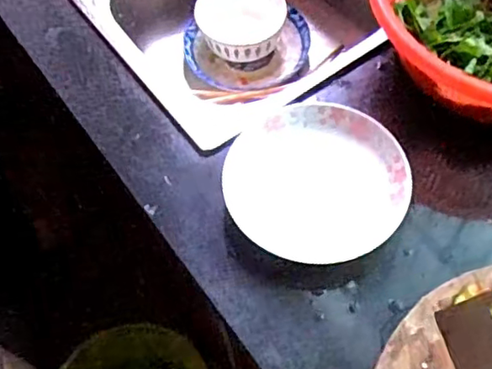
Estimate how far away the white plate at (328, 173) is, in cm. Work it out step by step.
Edge pixels: (221, 183), (413, 183)
Actual size: about 18.6 cm
Size in the image = 413 - 221 = 192 px
Focal length: about 610 px
Distance = focal length * actual size / size in the image = 610 * 18.6 / 192 = 59.1 cm
